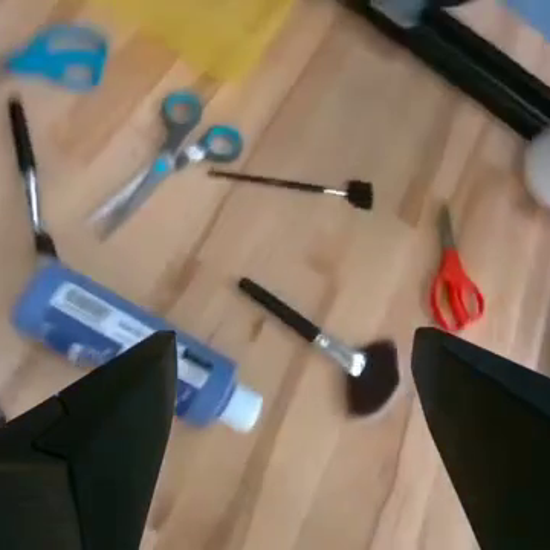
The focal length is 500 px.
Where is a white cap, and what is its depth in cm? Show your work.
Pixel: (240, 413)
Edge pixels: (232, 428), (253, 391)
Span in the image = sqrt((253 - 232)^2 + (428 - 391)^2) = 43 px
Actual span ≈ 2.8 cm
Depth = focal length * actual span / span in the image = 500 * 2.8 / 43 = 32.6 cm
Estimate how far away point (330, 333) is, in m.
0.395
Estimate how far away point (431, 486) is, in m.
0.384
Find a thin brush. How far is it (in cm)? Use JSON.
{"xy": [359, 193], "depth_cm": 45.0}
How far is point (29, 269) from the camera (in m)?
0.334
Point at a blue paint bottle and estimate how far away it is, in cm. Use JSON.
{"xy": [71, 313], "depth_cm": 29.1}
